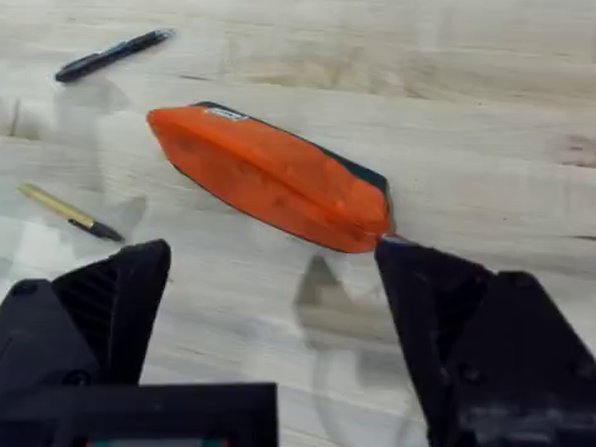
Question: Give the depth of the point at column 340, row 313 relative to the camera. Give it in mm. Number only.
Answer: 418

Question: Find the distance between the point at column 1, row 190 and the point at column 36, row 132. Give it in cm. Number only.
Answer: 7.8

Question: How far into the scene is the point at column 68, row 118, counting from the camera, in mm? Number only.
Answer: 493

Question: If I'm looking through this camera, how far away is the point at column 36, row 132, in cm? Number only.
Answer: 50.0

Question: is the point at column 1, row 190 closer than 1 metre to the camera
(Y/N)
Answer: Y.

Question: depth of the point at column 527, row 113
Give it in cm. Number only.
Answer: 40.7

